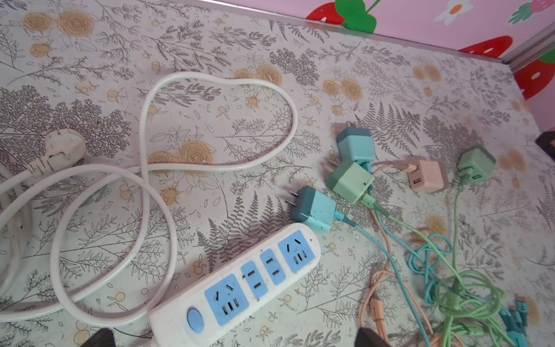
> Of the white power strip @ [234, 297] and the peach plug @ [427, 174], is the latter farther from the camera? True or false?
true
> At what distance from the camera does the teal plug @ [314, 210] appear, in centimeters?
Depth: 30 centimeters.
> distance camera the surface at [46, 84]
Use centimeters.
Its depth is about 25 centimeters.
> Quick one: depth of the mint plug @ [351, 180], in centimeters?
33 centimeters, roughly.
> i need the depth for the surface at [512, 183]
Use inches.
Roughly 20 inches.
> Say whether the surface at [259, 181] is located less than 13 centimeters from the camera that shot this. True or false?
false
